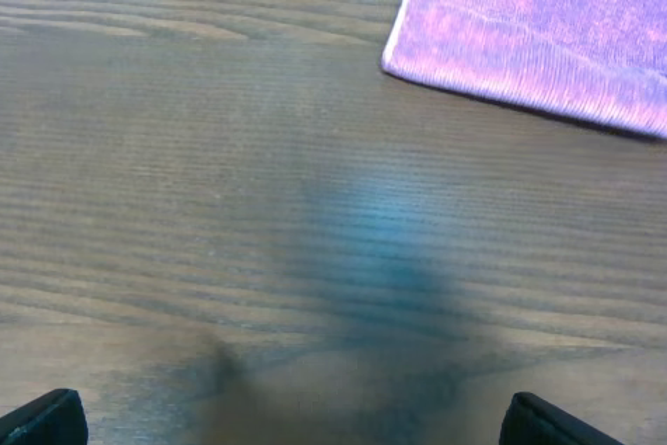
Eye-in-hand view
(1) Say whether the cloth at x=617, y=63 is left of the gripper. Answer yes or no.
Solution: No.
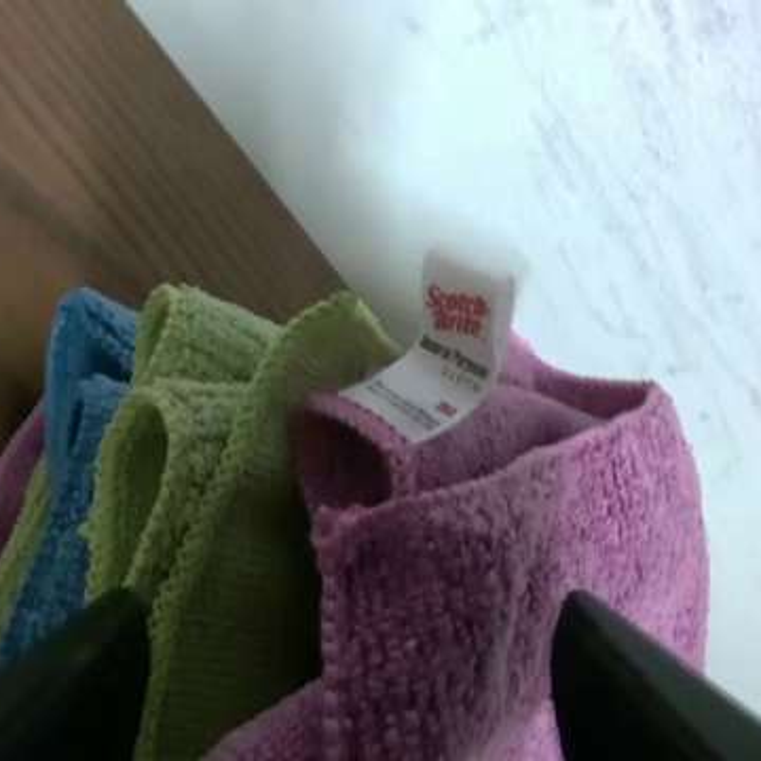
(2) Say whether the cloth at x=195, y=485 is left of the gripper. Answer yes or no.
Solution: Yes.
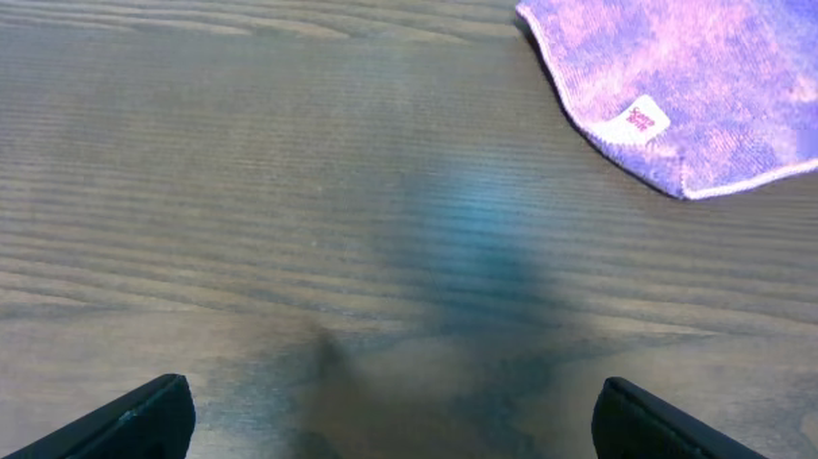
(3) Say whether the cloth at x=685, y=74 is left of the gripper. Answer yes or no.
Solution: No.
